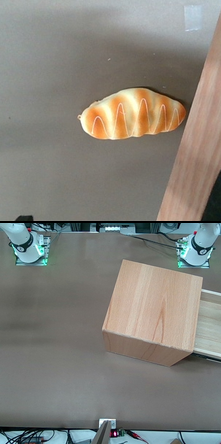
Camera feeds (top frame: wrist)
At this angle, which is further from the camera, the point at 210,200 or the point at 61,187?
the point at 61,187

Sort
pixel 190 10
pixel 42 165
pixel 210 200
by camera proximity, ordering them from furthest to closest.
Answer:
pixel 42 165 > pixel 190 10 > pixel 210 200

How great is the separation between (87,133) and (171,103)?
114mm

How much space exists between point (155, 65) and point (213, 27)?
0.092 m

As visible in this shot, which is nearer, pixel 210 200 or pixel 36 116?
pixel 210 200

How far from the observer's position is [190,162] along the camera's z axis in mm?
184

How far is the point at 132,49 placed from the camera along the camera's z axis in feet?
1.143

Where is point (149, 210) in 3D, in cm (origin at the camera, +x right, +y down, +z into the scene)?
(6.0, 15.3, 42.7)

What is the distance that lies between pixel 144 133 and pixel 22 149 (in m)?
0.153

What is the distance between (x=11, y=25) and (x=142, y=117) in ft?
0.582

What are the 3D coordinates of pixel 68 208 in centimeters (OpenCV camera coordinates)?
(-5.8, 13.6, 39.8)

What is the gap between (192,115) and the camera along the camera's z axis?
188 millimetres

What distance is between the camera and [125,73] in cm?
35.5

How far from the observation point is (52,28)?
1.068 feet

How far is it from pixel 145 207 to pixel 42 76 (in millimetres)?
244

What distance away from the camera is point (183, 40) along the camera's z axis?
357 millimetres

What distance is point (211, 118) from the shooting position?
168 mm

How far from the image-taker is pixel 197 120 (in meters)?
0.182

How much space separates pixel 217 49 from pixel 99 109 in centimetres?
18.4

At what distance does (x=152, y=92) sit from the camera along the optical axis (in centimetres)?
35.0

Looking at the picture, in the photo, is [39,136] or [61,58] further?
[39,136]

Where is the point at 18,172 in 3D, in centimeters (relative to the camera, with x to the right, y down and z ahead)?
(-11.6, 7.9, 36.9)

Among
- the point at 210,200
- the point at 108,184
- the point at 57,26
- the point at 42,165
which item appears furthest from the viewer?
the point at 108,184
